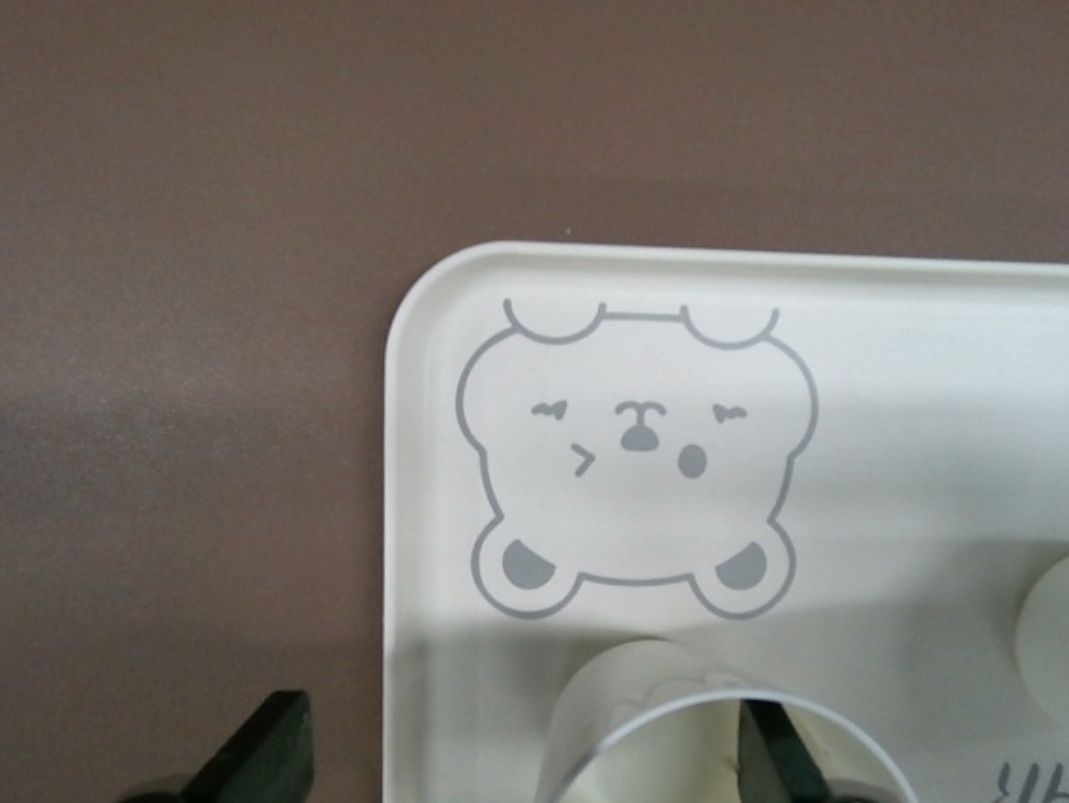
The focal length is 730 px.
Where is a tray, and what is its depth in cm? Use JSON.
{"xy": [809, 469], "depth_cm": 21.1}
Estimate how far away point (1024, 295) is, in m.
0.212
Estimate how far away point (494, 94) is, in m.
0.204
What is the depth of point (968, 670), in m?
0.218
